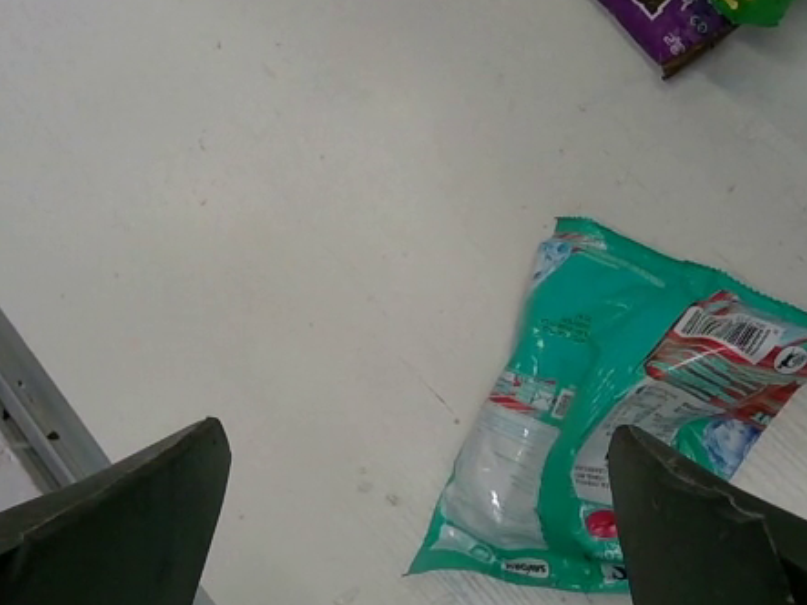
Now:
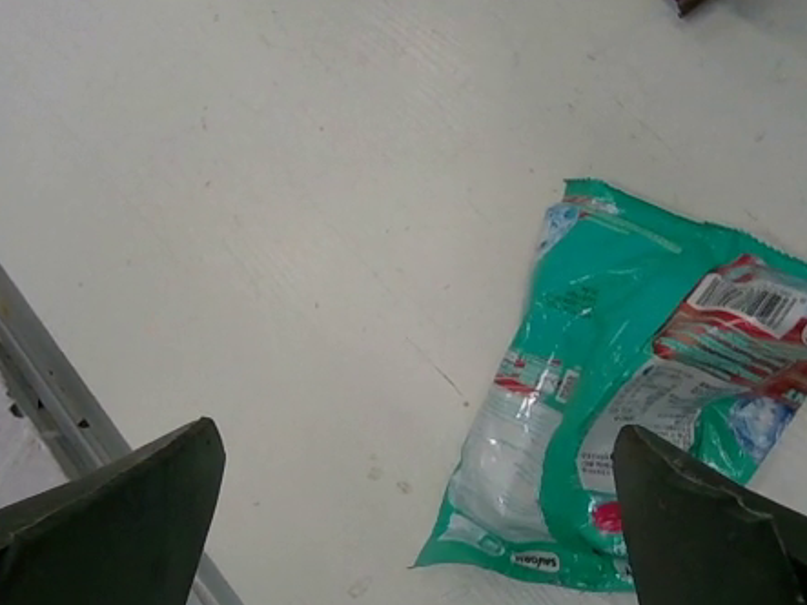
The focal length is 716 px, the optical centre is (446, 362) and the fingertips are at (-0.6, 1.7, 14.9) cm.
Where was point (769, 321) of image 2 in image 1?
[747, 349]
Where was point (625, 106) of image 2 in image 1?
[612, 155]
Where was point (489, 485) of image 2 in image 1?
[484, 496]
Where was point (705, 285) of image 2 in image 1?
[689, 316]
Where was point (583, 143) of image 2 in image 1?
[573, 185]
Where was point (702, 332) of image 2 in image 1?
[688, 357]
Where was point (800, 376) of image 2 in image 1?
[768, 400]
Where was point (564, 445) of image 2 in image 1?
[561, 457]
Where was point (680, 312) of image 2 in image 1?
[667, 339]
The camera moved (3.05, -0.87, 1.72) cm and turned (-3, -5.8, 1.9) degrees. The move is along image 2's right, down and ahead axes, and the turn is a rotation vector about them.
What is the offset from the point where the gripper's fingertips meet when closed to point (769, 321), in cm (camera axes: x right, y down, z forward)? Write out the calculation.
In image 1: (747, 349)
Lens distortion: small
With the camera's turn undone = (747, 349) rotated by (3, 5.8, -1.9) degrees = (836, 298)
Shift in x = 836 - 769 = 67 px
Pixels from centre = 836 - 446 = 390 px
Depth = (focal length * move right - pixels from centre * move ahead) / shift = (716 * 3.05 - 390 * 1.72) / 67 = (2183.8 - 670.8) / 67 = 1513 / 67 = 22.6 cm
Right of the camera = (x - centre x) * depth / focal length = (769 - 446) * 22.6 / 716 = 10.2 cm
Down from the camera = (y - centre y) * depth / focal length = (321 - 362) * 22.6 / 716 = -1.3 cm
From the fingertips = (right, down, depth) - fingertips = (10.2, -1.3, 22.6) - (-0.6, 1.7, 14.9) = (10.8, -3.0, 7.7) cm
Is that point where the fingertips would close? no
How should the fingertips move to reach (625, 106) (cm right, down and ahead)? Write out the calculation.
In image 1: (612, 155)
Lens distortion: small
With the camera's turn undone = (612, 155) rotated by (3, 5.8, -1.9) degrees = (686, 100)
Shift in x = 686 - 625 = 61 px
Pixels from centre = 686 - 446 = 240 px
Depth = (focal length * move right - pixels from centre * move ahead) / shift = (716 * 3.05 - 240 * 1.72) / 61 = (2183.8 - 412.8) / 61 = 1771 / 61 = 29.0 cm
Right of the camera = (x - centre x) * depth / focal length = (625 - 446) * 29.0 / 716 = 7.2 cm
Down from the camera = (y - centre y) * depth / focal length = (106 - 362) * 29.0 / 716 = -10.4 cm
From the fingertips = (right, down, depth) - fingertips = (7.2, -10.4, 29.0) - (-0.6, 1.7, 14.9) = (7.8, -12.1, 14.1) cm
Is that point where the fingertips would close? no
